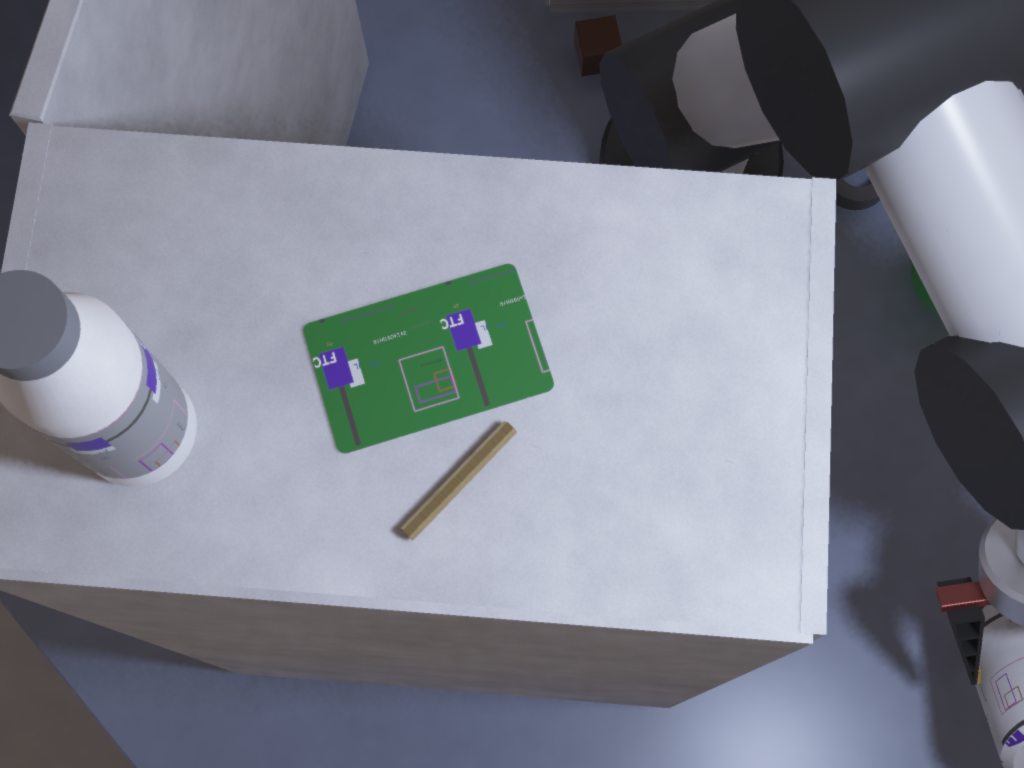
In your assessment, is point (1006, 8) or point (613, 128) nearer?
point (1006, 8)

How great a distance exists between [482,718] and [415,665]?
9.58 inches

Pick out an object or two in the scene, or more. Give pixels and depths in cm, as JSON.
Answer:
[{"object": "cube", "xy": [595, 42], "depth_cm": 113.7}]

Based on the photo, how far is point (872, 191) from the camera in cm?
111.7

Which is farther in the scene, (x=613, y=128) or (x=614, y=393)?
(x=613, y=128)

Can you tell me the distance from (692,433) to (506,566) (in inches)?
3.40

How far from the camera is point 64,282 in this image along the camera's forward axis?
1.833 feet

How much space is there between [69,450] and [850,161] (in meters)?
0.40

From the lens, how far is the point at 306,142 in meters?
1.02

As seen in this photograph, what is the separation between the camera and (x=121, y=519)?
0.53m

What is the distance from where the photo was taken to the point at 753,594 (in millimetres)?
525

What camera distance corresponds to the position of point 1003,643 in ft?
2.99

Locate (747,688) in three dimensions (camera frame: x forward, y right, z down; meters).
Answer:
(1.036, 0.171, 0.221)

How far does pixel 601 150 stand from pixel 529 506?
626mm

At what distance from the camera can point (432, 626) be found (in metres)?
0.57

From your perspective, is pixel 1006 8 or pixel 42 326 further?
pixel 1006 8

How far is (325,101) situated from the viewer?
3.435 feet

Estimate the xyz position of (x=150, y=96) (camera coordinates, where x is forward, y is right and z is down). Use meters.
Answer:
(0.692, -0.175, -0.139)
